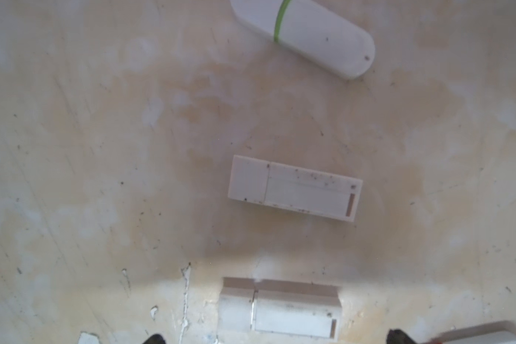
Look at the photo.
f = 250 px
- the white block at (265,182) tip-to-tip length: 0.057 m
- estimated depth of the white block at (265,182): 0.108 m
